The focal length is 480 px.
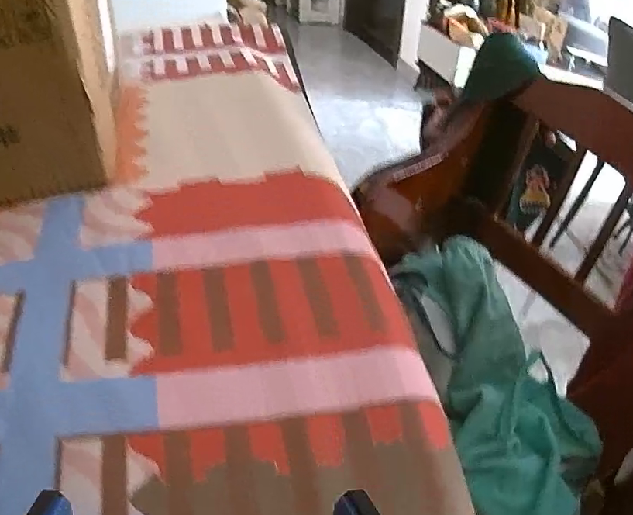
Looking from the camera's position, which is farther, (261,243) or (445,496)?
(261,243)

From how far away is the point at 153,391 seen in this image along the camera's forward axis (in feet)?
0.577

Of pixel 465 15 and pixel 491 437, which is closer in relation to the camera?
pixel 491 437

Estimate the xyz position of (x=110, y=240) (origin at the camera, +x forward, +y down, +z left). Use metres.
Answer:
(0.240, -0.012, 0.109)

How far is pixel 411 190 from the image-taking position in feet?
1.357

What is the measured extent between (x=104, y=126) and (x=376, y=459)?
0.236m

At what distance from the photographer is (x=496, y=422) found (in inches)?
14.08

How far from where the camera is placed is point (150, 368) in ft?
0.602

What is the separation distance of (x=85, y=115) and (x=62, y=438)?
0.174 m

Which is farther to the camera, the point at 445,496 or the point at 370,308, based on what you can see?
the point at 370,308

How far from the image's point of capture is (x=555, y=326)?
4.611 feet

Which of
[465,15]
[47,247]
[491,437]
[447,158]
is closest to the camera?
[47,247]

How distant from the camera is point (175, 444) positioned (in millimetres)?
161

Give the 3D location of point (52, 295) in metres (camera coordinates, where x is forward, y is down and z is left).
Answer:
(0.207, 0.014, 0.128)

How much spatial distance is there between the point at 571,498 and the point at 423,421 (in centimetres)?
26.5

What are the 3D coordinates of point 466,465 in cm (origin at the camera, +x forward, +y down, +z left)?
(34.7, 15.7, -12.8)

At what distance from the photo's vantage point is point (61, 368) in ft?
0.582

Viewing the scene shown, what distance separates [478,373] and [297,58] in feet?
8.531

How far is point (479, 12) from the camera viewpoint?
82.94 inches

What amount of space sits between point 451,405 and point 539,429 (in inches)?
3.37

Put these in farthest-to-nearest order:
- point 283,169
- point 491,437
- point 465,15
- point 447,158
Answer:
1. point 465,15
2. point 447,158
3. point 491,437
4. point 283,169

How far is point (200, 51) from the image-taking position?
487 millimetres

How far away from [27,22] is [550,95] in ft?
1.385
